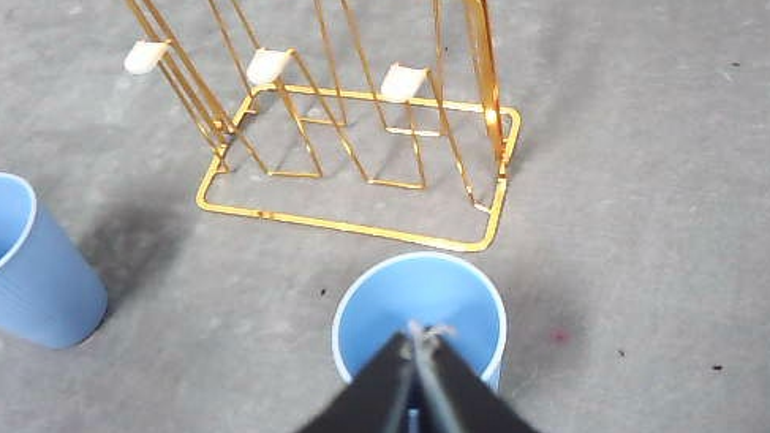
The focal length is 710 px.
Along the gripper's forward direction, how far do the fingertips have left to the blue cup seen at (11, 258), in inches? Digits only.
10.3
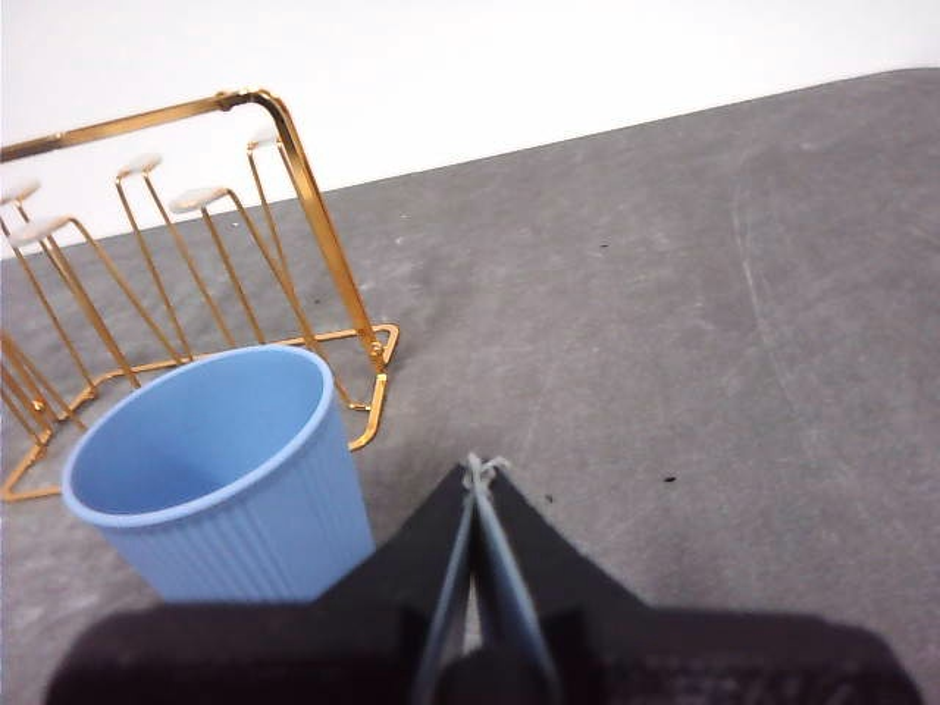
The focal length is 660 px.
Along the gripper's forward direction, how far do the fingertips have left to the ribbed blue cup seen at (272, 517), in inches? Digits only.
2.2
